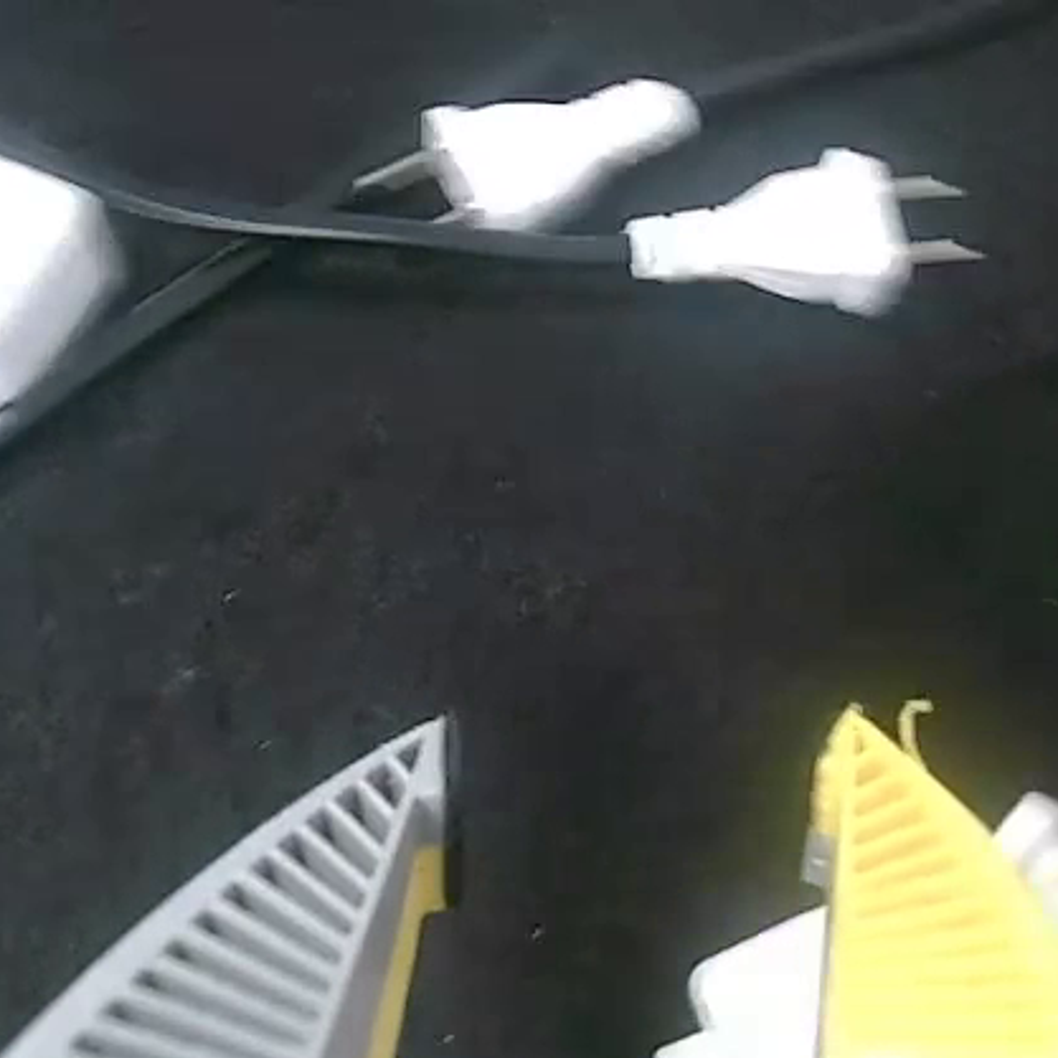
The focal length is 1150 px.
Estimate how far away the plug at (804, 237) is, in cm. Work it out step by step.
Physical size ≈ 2.1 cm
Edges: (794, 298), (817, 163)
Size in the image = √((817 - 794)² + (298 - 163)²) = 137 px
Distance from the camera = focal length × physical size / size in the image = 1150 × 2.1 / 137 = 17.6 cm
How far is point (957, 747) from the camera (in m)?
0.17
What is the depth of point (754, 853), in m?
0.16
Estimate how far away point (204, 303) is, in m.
0.18
